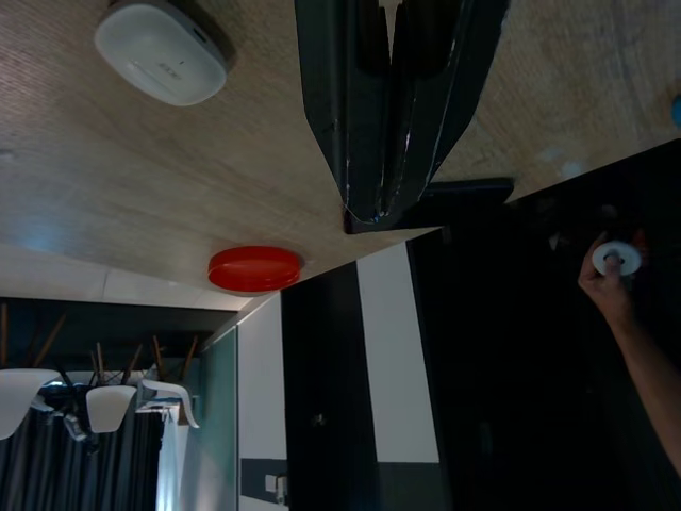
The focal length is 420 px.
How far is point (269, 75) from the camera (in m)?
0.238
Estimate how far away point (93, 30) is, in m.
0.202
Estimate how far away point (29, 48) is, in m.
0.211
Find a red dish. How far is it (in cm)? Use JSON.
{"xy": [253, 267], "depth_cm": 55.1}
